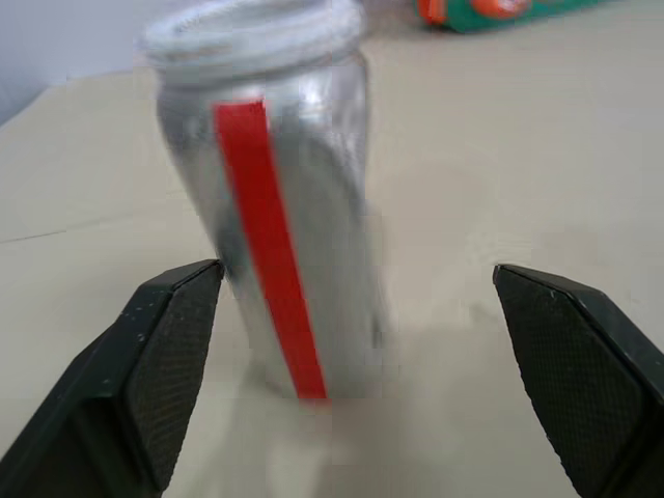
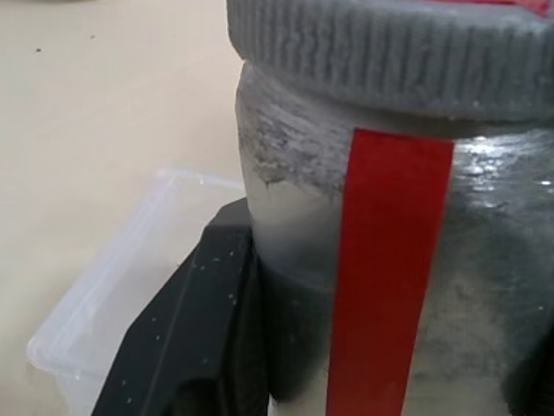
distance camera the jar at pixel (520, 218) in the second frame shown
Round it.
It's roughly 2 inches from the lens.
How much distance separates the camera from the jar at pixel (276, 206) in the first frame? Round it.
The depth is 4 inches.
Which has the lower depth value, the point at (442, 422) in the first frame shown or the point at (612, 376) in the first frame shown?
The point at (612, 376) in the first frame shown.
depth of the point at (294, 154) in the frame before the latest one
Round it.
Around 3 inches.
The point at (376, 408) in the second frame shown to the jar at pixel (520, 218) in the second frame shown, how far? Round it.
Looks like 1 inch.
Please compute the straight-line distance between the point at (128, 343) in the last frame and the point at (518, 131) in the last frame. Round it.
approx 2 inches
